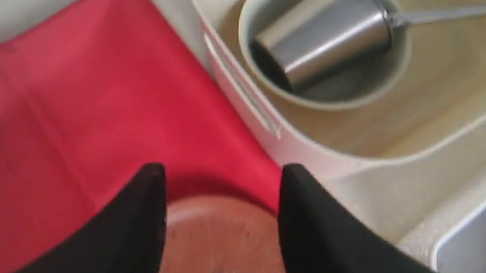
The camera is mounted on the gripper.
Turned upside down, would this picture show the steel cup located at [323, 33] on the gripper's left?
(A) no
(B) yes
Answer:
B
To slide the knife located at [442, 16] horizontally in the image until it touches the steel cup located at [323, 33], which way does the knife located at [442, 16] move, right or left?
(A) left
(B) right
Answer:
A
